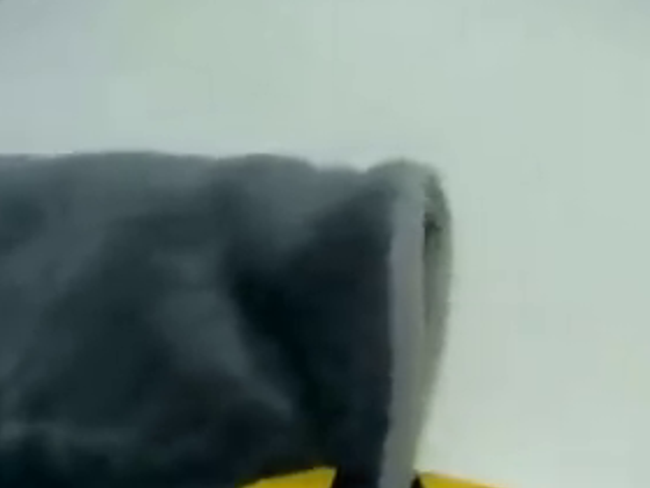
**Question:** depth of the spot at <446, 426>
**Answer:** 135 mm.

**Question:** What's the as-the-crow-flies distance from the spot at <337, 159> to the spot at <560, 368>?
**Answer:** 133 mm.

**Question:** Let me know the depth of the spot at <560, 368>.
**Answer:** 145 mm.

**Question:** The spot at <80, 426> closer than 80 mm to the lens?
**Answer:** Nope.

